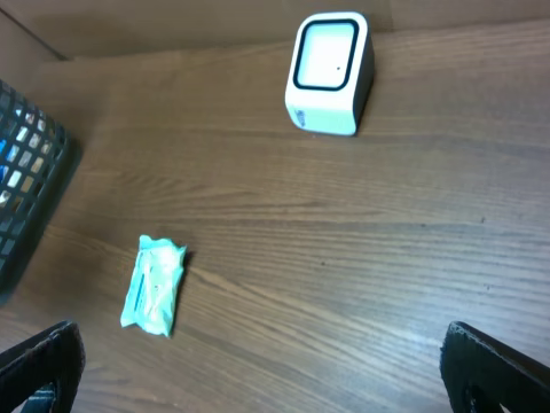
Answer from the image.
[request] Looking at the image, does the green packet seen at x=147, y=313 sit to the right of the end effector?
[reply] nope
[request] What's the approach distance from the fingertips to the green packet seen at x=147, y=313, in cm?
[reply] Approximately 31.1 centimetres.
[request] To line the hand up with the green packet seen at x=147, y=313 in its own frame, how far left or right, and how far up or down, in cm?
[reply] Left: 15.1 centimetres, down: 26.2 centimetres.
